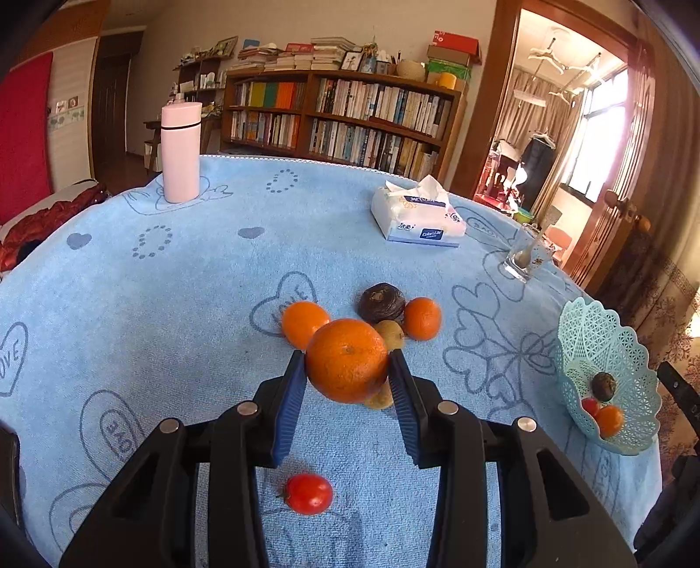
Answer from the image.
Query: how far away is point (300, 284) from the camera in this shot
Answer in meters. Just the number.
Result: 0.26
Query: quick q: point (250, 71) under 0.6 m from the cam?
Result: no
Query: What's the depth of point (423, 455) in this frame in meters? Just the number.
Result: 0.06
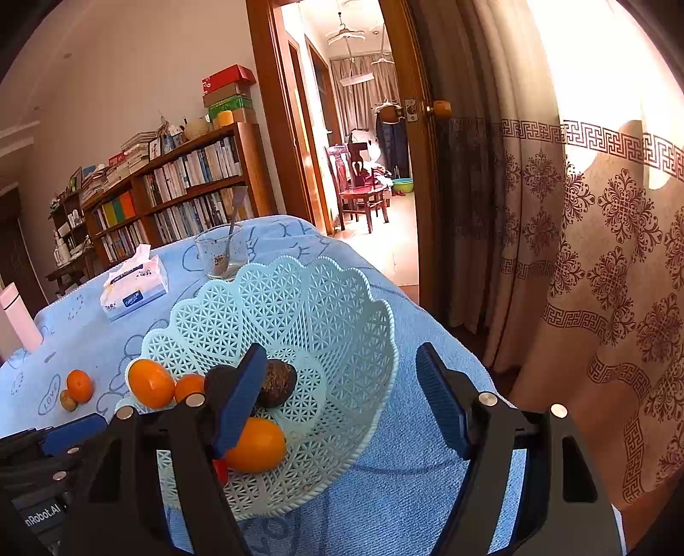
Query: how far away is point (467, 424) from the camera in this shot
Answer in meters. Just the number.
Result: 0.06
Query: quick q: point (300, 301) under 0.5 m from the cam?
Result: yes
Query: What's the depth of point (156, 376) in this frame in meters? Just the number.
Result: 0.15
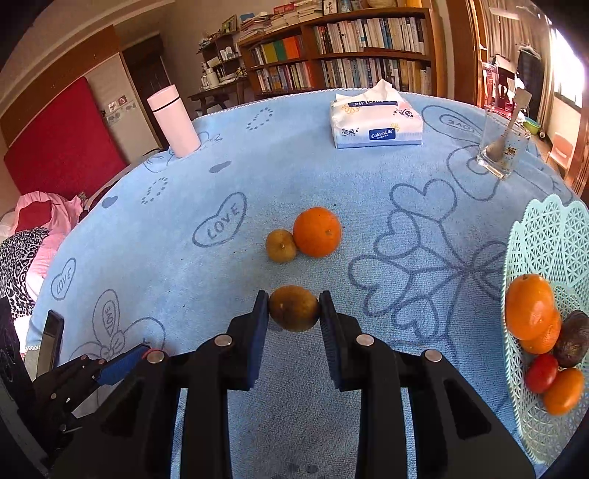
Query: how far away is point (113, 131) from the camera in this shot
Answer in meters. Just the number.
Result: 2.26
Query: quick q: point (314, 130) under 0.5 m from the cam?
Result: yes
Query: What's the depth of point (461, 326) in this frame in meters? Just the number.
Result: 0.12
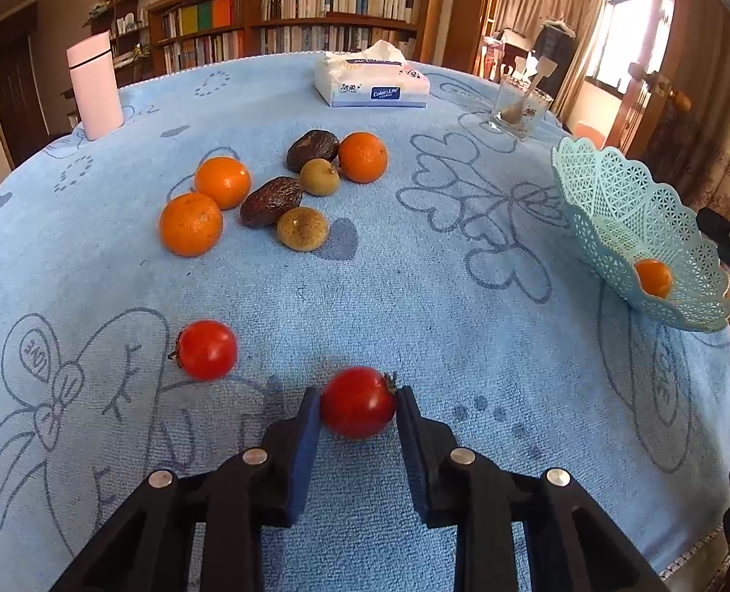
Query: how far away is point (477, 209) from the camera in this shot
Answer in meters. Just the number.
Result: 0.22
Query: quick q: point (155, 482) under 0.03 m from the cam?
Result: no
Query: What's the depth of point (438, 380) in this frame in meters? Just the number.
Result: 0.14
